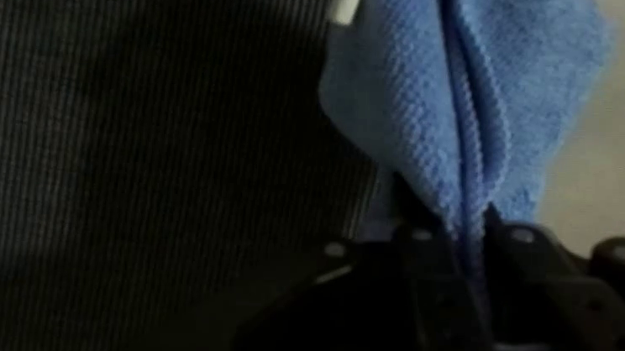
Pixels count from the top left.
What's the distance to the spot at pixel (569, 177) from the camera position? 26.2 centimeters
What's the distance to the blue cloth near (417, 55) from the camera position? 13.6 centimeters
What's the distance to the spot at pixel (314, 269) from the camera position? 11.4 centimeters
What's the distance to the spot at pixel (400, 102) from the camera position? 13.6 centimeters
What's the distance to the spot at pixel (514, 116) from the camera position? 15.1 centimeters
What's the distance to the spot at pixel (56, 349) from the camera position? 25.2 centimeters
